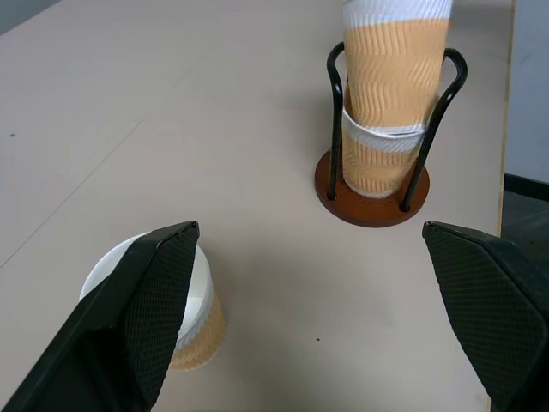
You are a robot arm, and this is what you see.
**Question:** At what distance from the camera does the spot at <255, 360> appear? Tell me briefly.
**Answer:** 242 mm, roughly.

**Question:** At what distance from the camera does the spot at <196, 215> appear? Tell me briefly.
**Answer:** 322 mm, roughly.

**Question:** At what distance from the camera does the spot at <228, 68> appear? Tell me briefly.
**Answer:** 454 mm, roughly.

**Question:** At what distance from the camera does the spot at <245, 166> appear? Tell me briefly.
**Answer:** 350 mm, roughly.

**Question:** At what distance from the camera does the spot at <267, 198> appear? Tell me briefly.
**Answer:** 325 mm, roughly.

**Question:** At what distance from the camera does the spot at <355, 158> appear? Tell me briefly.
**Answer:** 268 mm, roughly.

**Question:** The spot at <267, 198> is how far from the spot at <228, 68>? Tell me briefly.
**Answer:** approx 228 mm

